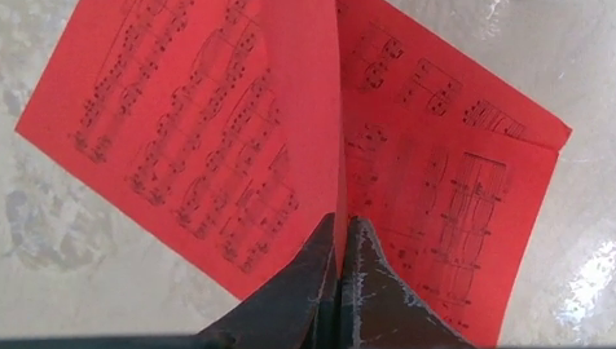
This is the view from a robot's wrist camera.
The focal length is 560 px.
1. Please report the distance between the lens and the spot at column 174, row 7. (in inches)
13.7 inches
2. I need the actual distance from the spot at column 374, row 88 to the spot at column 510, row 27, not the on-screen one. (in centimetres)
8.4 centimetres
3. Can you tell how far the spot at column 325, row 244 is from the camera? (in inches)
4.7 inches
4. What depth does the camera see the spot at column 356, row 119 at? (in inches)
13.0 inches
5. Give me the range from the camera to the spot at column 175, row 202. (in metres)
0.376 metres
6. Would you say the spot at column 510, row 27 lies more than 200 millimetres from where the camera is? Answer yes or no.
yes
